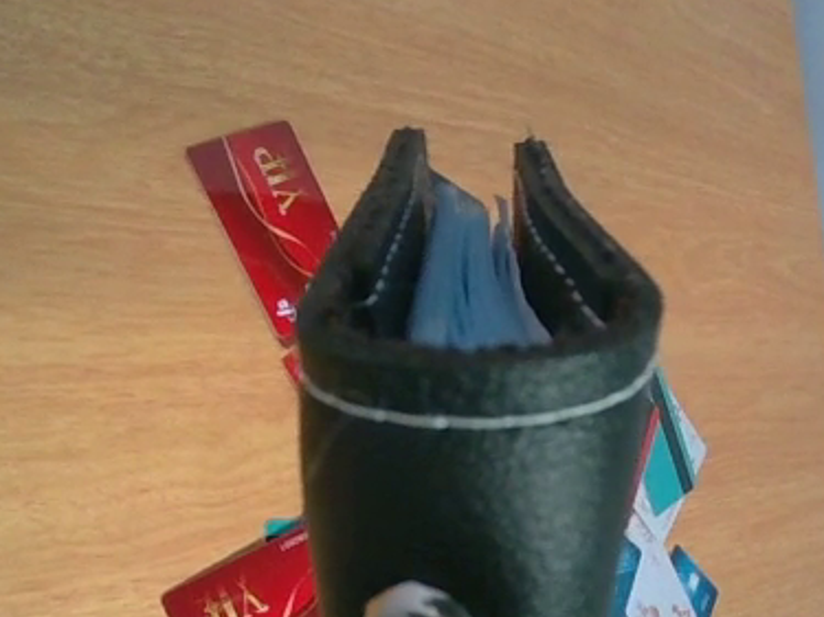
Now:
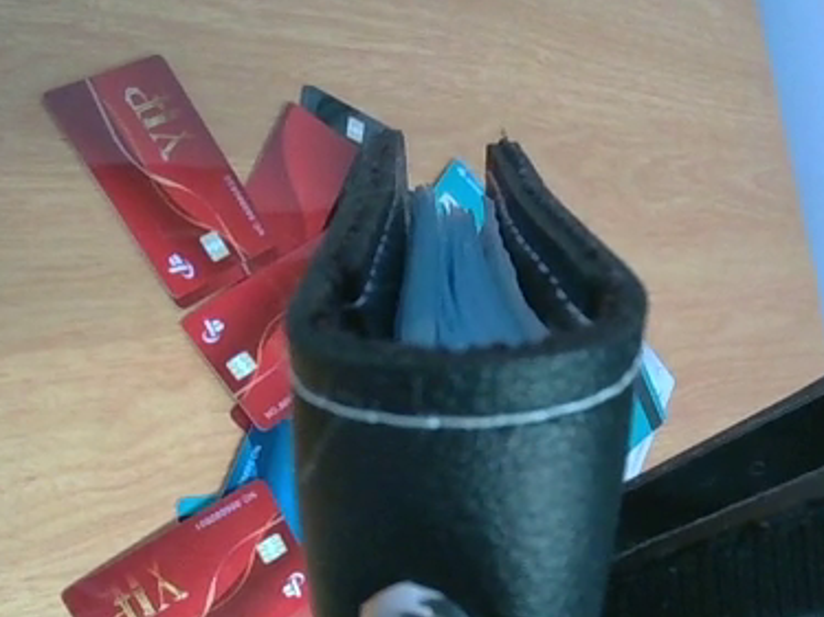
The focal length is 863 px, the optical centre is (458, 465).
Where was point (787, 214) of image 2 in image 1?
[819, 300]
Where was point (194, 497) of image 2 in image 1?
[281, 519]
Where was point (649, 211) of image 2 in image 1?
[695, 290]
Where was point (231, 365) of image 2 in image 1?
hidden
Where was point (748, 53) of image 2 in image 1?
[793, 149]
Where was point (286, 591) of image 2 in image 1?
hidden
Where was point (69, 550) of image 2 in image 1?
[171, 557]
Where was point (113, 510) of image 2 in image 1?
[210, 525]
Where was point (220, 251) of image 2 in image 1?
hidden
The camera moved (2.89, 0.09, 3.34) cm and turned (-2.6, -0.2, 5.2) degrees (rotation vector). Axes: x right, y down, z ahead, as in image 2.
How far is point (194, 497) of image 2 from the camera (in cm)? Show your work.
Match in image 1: (281, 519)
Lens distortion: small
Corrected for the turn = (281, 519) rotated by (2.6, 0.2, -5.2) degrees = (288, 495)
Parallax in x = 288 - 194 = 94 px
Pixels from centre = 288 - 458 = -170 px
Depth = (focal length * move right - pixels from centre * move ahead) / parallax = (863 * 2.89 - (-170) * 3.34) / 94 = (2494.07 - (-567.8)) / 94 = 3061.87 / 94 = 32.6 cm
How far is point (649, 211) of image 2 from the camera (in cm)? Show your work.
Match in image 1: (695, 290)
Lens distortion: small
Corrected for the turn = (695, 290) rotated by (2.6, 0.2, -5.2) degrees = (682, 227)
Parallax in x = 682 - 649 = 33 px
Pixels from centre = 682 - 458 = 224 px
Depth = (focal length * move right - pixels from centre * move ahead) / parallax = (863 * 2.89 - 224 * 3.34) / 33 = (2494.07 - 748.16) / 33 = 1745.91 / 33 = 52.9 cm
